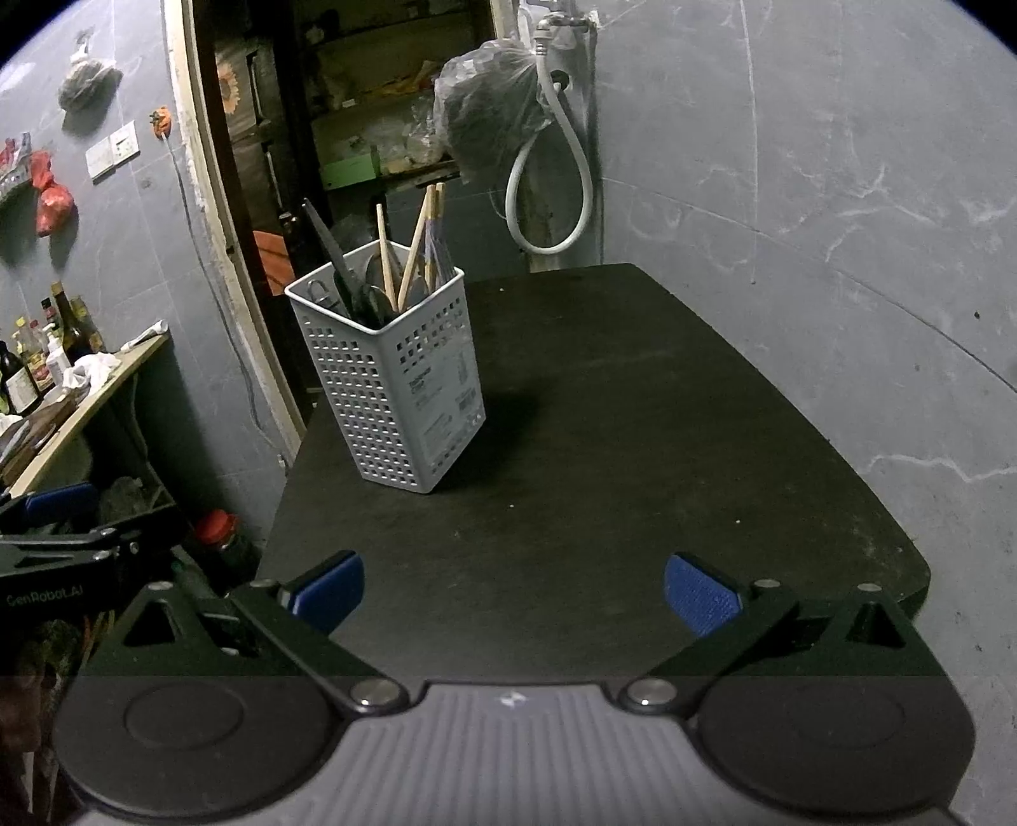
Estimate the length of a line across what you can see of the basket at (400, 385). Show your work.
Actual span ~ 12.3 cm
Opposite edges: (327, 398), (472, 341)
Span in the image = sqrt((472 - 327)**2 + (398 - 341)**2) = 156 px
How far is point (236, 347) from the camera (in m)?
1.01
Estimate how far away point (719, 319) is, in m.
0.52
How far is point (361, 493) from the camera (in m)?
0.37
